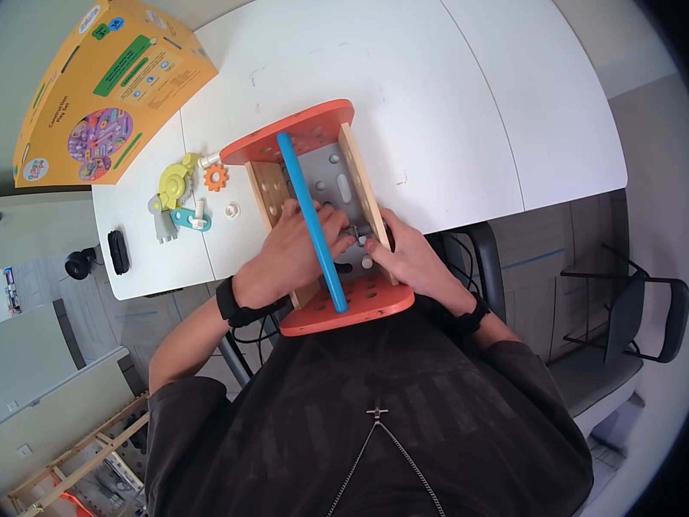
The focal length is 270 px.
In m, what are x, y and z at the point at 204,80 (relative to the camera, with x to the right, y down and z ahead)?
(-0.276, -0.367, 0.393)

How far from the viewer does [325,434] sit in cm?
22.1

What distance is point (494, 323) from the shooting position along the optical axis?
0.336m

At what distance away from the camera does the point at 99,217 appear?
502 millimetres

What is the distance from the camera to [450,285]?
33.5 centimetres

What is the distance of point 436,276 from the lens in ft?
1.103

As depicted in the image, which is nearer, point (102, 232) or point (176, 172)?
point (176, 172)

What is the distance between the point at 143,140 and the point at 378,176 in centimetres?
51.6

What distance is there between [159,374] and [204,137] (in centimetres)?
43.6

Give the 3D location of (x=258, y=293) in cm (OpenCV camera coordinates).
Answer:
(-9.7, 4.1, 29.0)

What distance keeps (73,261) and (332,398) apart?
7.562 feet

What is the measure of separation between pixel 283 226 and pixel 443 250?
43.0 cm

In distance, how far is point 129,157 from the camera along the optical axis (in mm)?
430

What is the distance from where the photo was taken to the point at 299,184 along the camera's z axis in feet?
0.955

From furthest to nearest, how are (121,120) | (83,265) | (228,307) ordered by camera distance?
1. (83,265)
2. (121,120)
3. (228,307)

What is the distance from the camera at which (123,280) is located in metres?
0.527

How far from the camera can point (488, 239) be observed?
1.354 feet

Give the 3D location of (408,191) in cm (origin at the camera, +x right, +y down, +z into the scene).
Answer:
(10.6, -10.8, 41.6)

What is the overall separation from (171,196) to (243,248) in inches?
7.22

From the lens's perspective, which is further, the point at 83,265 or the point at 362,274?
the point at 83,265

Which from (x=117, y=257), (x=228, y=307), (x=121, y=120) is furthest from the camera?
(x=117, y=257)

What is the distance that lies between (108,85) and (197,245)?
368 mm

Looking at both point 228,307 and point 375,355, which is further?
point 375,355
